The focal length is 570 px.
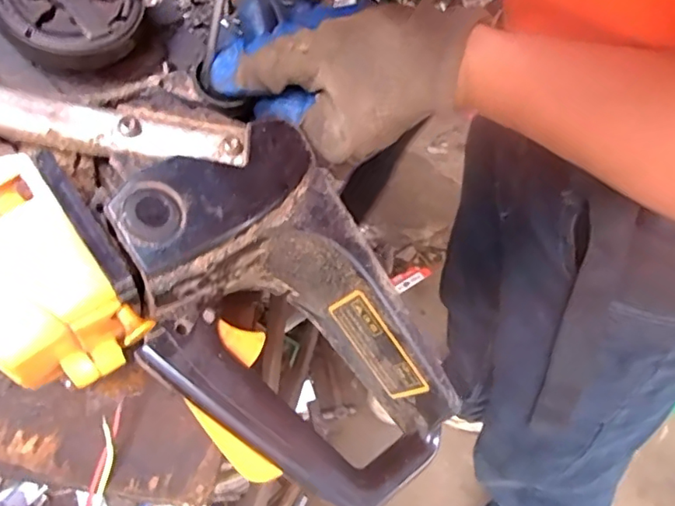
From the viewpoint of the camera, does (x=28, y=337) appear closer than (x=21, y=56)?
Yes

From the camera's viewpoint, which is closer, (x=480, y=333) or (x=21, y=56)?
(x=21, y=56)

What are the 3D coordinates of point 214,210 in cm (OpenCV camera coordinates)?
(-5.7, -1.9, 26.2)

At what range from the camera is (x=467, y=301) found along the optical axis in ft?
2.623

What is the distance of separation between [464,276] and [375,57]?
54.7cm

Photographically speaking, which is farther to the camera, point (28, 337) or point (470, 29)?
point (470, 29)

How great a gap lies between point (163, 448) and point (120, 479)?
0.094 ft

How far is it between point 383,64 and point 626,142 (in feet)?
0.411

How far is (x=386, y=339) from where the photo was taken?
304 mm

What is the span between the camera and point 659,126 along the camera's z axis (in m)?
0.282

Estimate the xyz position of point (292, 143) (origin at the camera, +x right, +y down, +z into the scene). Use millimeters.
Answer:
(-23, -54, 287)

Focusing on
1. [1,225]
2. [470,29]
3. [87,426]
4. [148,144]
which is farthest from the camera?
[87,426]

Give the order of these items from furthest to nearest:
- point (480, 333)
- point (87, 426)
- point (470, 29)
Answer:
point (480, 333) → point (87, 426) → point (470, 29)

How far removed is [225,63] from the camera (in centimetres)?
28.9

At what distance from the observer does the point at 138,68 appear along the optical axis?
0.306 m

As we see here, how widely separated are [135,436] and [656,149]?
31.6 cm

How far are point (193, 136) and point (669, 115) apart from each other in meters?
0.226

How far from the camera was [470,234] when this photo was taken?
0.774m

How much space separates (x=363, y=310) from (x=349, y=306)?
0.033 ft

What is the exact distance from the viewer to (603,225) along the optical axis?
369 mm

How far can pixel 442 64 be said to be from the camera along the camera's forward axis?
0.291 metres

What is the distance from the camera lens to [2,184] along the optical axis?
23.5 cm

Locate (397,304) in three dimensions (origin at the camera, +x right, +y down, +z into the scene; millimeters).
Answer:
(31, 27, 293)
